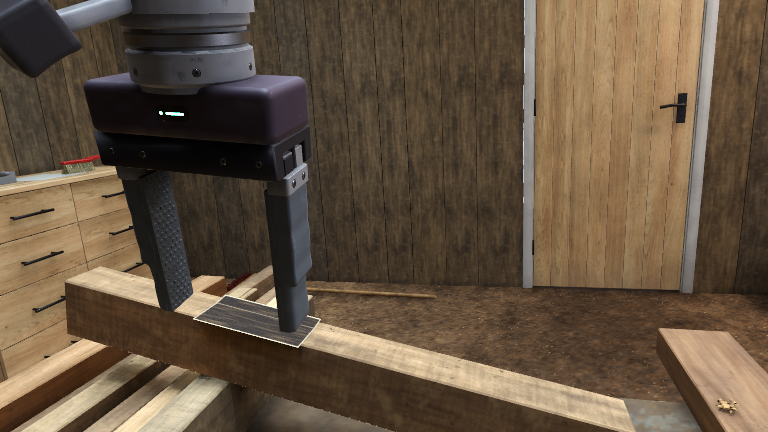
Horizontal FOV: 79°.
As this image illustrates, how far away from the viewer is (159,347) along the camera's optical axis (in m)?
0.54

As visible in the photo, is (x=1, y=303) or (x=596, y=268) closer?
(x=1, y=303)

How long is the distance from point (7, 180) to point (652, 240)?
313.2 cm

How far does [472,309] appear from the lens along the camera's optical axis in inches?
100.42

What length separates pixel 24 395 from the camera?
555mm

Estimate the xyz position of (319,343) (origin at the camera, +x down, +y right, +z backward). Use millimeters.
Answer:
(135, -68, -496)

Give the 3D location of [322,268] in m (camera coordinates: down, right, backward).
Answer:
(0.348, -0.407, -3.092)

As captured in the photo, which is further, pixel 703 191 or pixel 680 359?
pixel 703 191

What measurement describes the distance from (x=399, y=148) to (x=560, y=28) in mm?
1070

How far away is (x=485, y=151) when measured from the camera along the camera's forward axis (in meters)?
2.67

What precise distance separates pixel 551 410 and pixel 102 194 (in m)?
2.33

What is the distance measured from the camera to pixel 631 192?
255.0 centimetres

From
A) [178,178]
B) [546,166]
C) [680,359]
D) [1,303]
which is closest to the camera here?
[680,359]

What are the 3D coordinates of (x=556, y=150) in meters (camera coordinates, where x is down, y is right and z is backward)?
(-0.363, 0.956, -2.589)

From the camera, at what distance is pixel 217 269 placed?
328.6 centimetres

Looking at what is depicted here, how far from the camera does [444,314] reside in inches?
98.78

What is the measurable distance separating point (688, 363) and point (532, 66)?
86.86 inches

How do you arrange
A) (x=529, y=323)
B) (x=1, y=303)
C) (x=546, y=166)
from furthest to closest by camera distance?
(x=546, y=166), (x=529, y=323), (x=1, y=303)

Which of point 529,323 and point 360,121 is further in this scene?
point 360,121

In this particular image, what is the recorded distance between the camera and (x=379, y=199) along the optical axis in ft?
9.48

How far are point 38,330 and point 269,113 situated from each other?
221.2 centimetres

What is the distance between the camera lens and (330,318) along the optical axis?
8.326 feet

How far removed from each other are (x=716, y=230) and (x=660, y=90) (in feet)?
2.65
